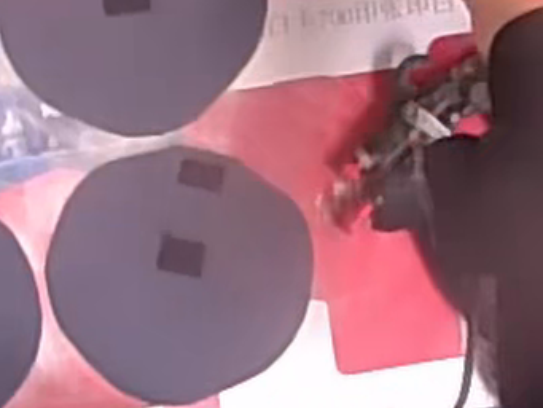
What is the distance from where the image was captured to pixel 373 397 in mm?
740

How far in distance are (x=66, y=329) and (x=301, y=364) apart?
14.3 centimetres

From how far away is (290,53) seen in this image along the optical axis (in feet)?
2.27

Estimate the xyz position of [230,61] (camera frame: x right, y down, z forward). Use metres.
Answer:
(-0.024, -0.082, 0.685)

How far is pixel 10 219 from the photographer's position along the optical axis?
2.240 feet

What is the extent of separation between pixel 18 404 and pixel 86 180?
13.8 cm

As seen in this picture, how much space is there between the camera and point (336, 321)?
72.4 cm

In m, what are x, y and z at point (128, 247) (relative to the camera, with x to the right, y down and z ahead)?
(-0.084, 0.025, 0.695)

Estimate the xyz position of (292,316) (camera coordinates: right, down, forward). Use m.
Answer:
(0.012, 0.066, 0.720)

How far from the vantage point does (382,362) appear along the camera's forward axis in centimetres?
73.2

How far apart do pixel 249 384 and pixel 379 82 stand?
0.646 feet

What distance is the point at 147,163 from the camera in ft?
2.26

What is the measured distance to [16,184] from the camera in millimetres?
681

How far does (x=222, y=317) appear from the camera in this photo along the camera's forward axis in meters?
0.71

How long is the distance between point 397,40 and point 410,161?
0.240ft

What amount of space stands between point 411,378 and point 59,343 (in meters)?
0.21

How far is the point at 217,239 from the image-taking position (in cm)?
70.4

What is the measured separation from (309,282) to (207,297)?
6.1 cm
